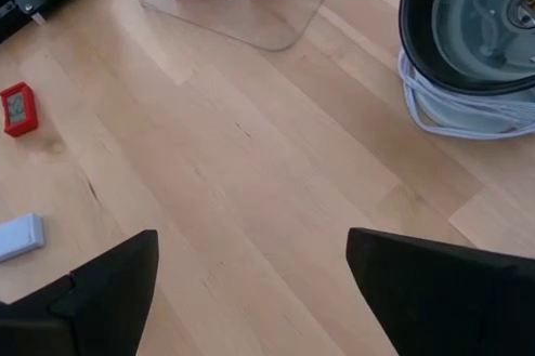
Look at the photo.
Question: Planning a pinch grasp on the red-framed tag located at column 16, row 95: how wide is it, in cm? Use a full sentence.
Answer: The span of the red-framed tag located at column 16, row 95 from edge to edge is 4.0 centimeters.

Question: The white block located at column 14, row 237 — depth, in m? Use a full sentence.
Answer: Along the camera's viewing axis, the white block located at column 14, row 237 is 0.360 meters out.

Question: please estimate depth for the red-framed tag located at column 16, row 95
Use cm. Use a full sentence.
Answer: The camera is separated from the red-framed tag located at column 16, row 95 by 43.1 centimeters.

